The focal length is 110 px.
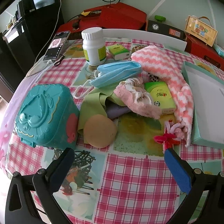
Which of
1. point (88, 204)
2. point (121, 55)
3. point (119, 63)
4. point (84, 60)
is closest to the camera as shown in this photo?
point (88, 204)

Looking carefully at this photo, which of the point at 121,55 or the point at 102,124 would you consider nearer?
the point at 102,124

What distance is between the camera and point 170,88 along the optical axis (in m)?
0.18

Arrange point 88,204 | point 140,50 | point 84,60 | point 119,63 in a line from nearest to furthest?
point 88,204 < point 119,63 < point 140,50 < point 84,60

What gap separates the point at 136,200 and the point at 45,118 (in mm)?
164

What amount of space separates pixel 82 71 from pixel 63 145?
0.21 metres

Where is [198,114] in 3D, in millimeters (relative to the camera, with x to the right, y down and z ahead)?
(183, 1, 172)

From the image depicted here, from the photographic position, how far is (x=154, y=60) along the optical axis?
0.18 m

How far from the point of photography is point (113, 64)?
0.559ft

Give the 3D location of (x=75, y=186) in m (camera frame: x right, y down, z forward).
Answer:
(-0.061, 0.117, 0.130)

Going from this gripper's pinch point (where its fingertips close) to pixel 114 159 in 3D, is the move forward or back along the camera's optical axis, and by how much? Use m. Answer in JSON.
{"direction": "forward", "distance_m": 0.025}

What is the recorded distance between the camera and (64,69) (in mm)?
276

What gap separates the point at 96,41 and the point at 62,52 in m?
0.23

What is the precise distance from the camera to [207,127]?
15.4cm

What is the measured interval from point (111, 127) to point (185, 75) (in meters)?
0.22

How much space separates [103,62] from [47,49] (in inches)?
10.99

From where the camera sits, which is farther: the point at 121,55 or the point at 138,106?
the point at 121,55

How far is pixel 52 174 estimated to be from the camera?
0.06m

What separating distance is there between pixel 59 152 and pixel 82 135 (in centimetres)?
5.4

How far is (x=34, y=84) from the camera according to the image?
0.25 m

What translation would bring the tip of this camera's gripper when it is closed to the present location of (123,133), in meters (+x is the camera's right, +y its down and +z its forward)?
(0.011, -0.008, 0.045)

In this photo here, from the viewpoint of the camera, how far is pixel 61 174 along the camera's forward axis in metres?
0.07

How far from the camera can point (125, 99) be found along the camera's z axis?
14.7 cm

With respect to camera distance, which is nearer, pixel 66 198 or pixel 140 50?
pixel 66 198

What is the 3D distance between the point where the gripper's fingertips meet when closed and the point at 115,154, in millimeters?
38

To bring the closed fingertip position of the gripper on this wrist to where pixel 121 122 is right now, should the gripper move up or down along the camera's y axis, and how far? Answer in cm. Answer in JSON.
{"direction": "up", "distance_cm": 2.4}

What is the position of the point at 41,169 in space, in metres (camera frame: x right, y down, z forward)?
(-0.059, 0.046, 0.063)
